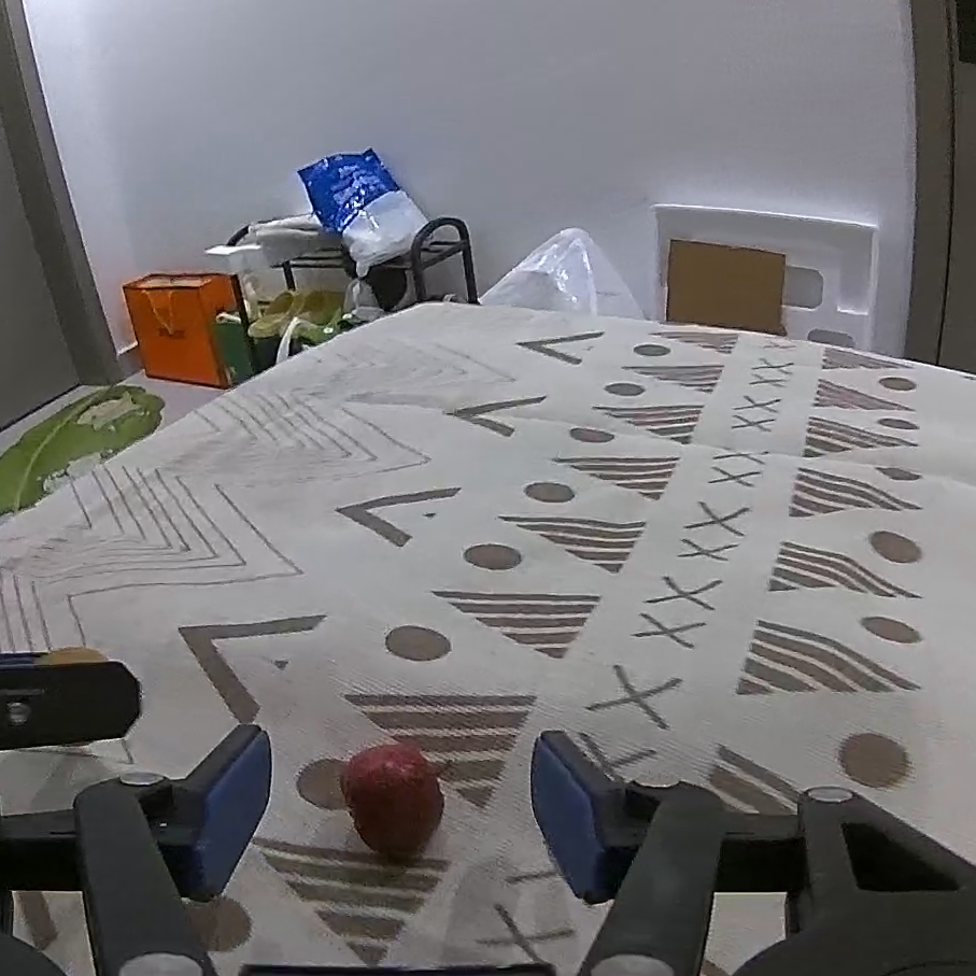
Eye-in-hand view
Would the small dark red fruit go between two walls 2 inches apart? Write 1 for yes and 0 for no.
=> 1
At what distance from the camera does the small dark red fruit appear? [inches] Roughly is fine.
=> 7 inches.
